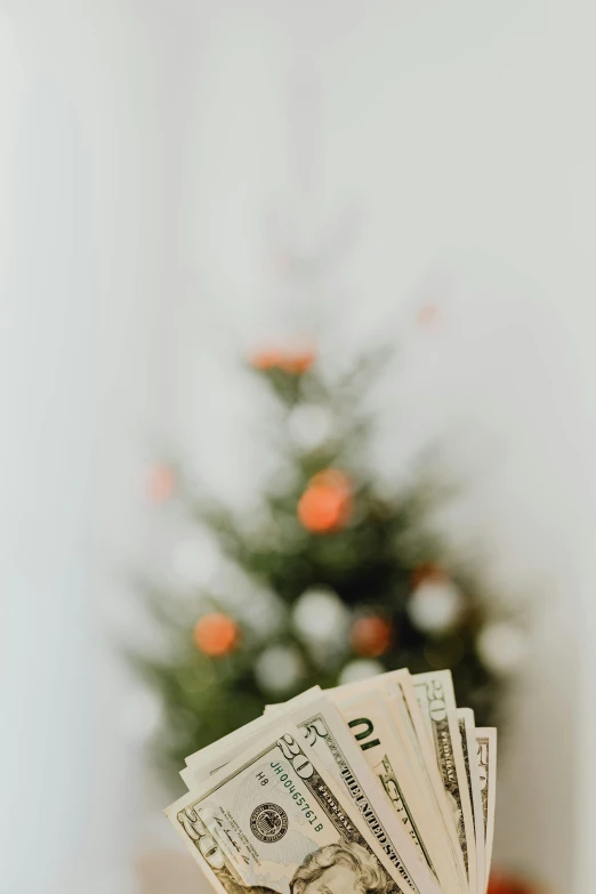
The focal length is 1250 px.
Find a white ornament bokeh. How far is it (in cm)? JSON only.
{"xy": [435, 606], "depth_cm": 156.9}
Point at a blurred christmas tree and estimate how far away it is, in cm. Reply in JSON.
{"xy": [319, 577], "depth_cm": 155.9}
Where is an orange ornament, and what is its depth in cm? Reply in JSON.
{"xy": [325, 502], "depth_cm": 152.1}
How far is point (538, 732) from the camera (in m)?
1.66
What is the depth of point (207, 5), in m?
1.81
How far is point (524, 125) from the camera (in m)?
1.70
